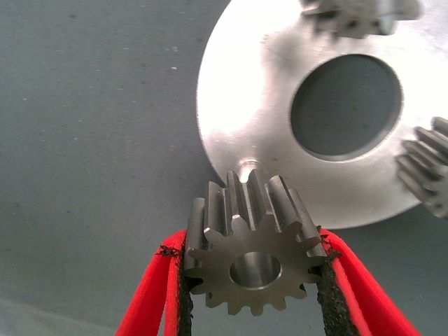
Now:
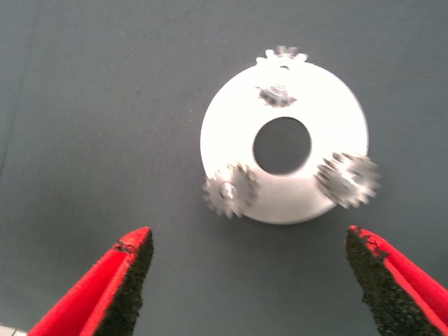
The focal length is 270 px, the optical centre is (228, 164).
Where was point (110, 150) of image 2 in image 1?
[49, 123]
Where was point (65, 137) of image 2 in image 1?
out of view
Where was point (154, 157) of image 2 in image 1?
[122, 132]
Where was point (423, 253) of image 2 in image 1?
out of view
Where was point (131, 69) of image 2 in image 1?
out of view
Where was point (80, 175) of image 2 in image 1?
[13, 163]
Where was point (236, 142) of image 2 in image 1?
[260, 106]
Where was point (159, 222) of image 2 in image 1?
[144, 224]
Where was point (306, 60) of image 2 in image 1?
out of view
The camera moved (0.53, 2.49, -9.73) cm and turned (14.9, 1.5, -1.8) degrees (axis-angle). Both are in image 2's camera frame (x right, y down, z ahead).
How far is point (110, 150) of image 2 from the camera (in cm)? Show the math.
In image 1: (49, 123)
Lens distortion: small
Corrected for the turn = (49, 123) rotated by (-14.9, -1.5, 1.8) degrees = (40, 188)
Parallax in x = 40 − 110 = -70 px
Pixels from centre = 40 − 228 = -188 px
Depth = (focal length × move right − pixels from centre × move ahead) ÷ parallax = (270 × 0.53 − (-188) × (-9.73)) ÷ (-70) = (143.1 − 1829.24) ÷ (-70) = -1686.14 ÷ (-70) = 24.1 cm
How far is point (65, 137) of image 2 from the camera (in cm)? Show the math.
In image 1: out of view, so can't triangulate
Depth by eye ≈ 23.8 cm
